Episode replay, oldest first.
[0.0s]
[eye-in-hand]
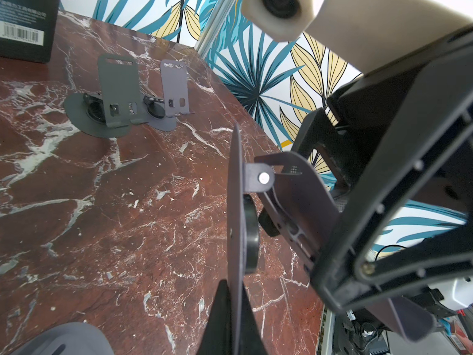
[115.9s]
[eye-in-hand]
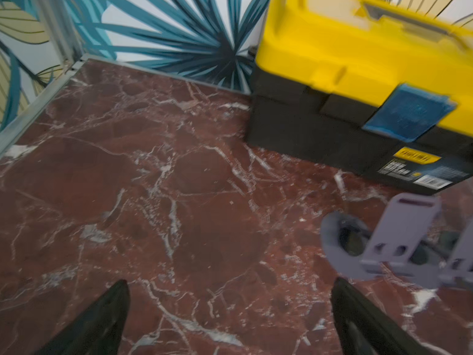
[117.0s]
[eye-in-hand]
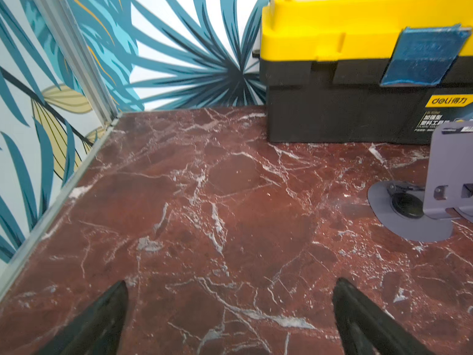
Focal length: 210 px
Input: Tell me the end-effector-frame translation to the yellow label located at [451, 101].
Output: right: 0.290 metres; up: 0.042 metres; forward: 0.216 metres
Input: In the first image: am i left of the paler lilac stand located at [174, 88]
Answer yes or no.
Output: no
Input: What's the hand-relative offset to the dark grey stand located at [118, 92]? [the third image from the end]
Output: left: 0.146 metres; up: 0.051 metres; forward: 0.221 metres
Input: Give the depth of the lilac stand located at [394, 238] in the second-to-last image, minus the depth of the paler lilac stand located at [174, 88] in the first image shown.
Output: -0.131 metres
